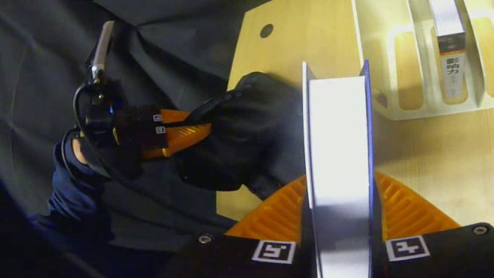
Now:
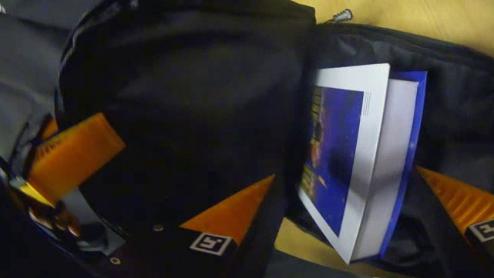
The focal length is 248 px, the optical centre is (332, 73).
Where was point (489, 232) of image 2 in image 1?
on the gripper
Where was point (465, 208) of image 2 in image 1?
on the gripper
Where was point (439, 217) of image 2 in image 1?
on the gripper
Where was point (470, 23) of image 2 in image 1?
hidden
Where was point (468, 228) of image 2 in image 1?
on the gripper
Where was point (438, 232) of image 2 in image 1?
on the gripper
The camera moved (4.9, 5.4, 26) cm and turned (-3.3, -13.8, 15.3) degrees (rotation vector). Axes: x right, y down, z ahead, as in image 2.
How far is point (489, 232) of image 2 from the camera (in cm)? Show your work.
Same point in image 1: it moves with the camera, so can't triangulate
Depth by eye ≈ 5.4 cm
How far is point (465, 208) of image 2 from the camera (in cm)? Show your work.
Same point in image 1: it moves with the camera, so can't triangulate
Depth by eye ≈ 7.8 cm
